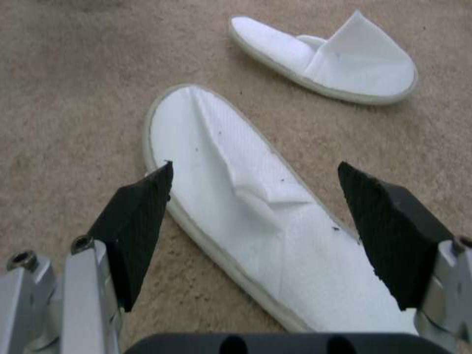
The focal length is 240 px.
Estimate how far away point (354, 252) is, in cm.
16.2
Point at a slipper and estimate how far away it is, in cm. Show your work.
Position in the image: (256, 217)
Edge pixels: (227, 274), (311, 192)
Size in the image = sqrt((311 - 227)^2 + (274 - 192)^2) = 117 px
Physical size ≈ 8.0 cm
Depth = focal length * physical size / size in the image = 240 * 8.0 / 117 = 16.4 cm
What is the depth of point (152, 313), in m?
0.147
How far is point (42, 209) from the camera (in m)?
0.171
